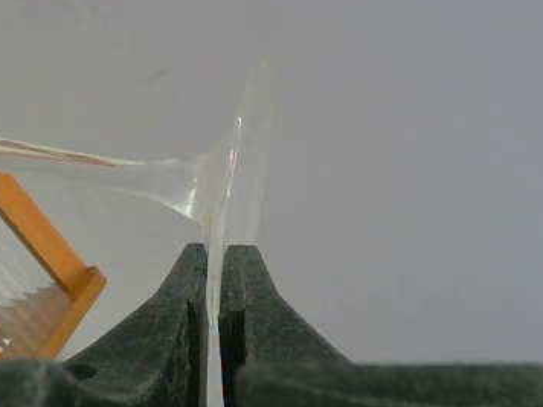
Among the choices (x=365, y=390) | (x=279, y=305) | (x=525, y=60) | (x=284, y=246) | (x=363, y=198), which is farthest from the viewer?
(x=284, y=246)

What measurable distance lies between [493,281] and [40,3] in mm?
446

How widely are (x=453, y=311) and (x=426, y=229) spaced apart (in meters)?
0.088

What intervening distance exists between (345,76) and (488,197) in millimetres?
151

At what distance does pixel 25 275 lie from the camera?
36.2cm

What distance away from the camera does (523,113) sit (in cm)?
44.6

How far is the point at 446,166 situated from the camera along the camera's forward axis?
479 mm

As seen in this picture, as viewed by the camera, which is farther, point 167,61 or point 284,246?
point 284,246

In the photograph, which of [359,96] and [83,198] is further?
[83,198]

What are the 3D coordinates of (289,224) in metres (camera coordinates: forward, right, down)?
(0.535, 0.015, 0.019)

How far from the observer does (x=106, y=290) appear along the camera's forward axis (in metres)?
0.620

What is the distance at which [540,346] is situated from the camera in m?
0.544

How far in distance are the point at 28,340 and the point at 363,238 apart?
0.297 metres

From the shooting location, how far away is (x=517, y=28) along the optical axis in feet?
1.370

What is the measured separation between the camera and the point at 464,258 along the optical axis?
0.516 metres

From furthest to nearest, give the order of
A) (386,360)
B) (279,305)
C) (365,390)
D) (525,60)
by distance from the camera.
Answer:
1. (386,360)
2. (525,60)
3. (279,305)
4. (365,390)

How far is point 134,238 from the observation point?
0.578 m

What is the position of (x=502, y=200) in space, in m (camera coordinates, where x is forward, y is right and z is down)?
(0.484, 0.183, -0.003)

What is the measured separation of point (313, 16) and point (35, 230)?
0.811 feet

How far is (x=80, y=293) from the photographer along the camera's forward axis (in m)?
0.357

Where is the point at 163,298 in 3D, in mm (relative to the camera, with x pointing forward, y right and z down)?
(105, -19, 17)

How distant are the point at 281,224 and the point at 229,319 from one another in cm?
44.1

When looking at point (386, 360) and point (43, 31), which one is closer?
point (43, 31)
